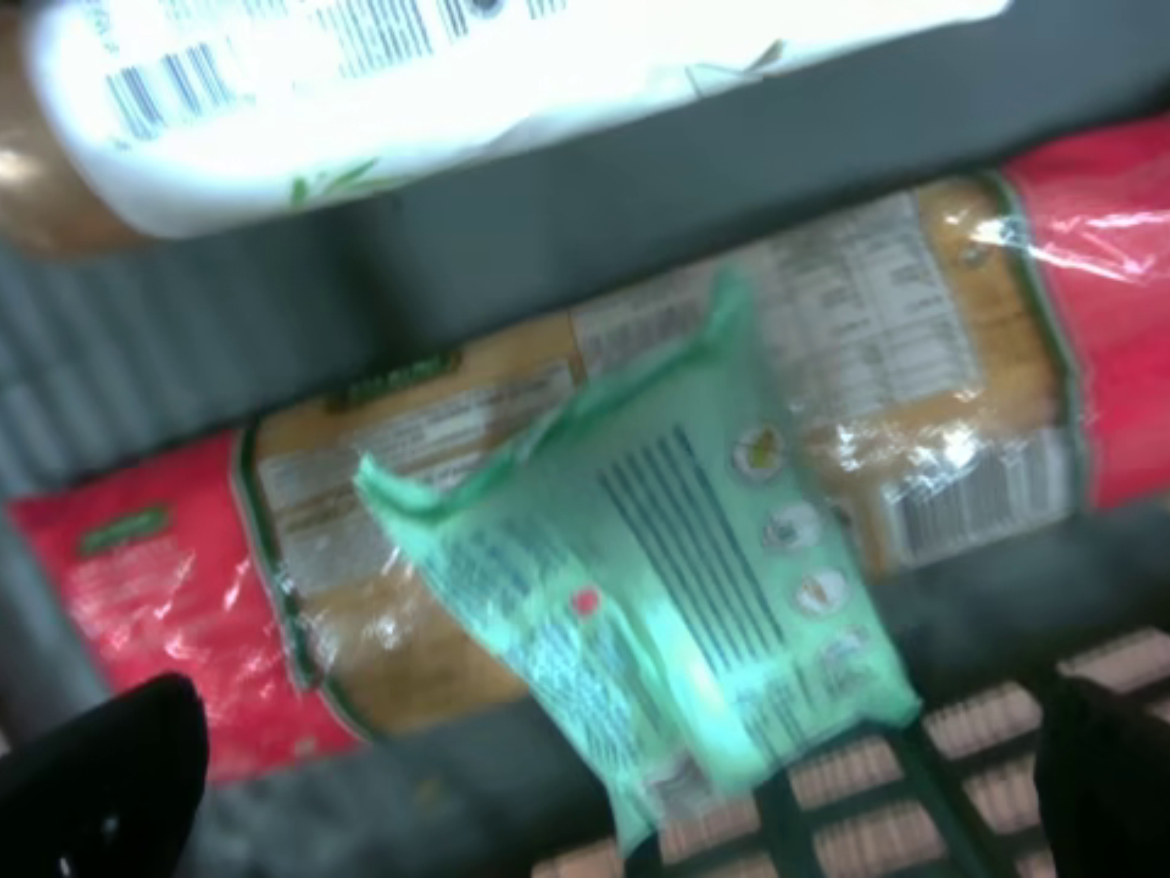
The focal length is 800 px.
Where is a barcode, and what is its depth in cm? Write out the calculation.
Location: (956, 510)
Edge pixels: (889, 527), (1069, 467)
Size in the image = sqrt((1069 - 889)^2 + (527 - 467)^2) = 190 px
Real size: about 4.3 cm
Distance = focal length * real size / size in the image = 800 * 4.3 / 190 = 18.1 cm
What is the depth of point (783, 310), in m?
0.177
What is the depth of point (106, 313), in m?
0.204
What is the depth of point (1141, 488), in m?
0.187
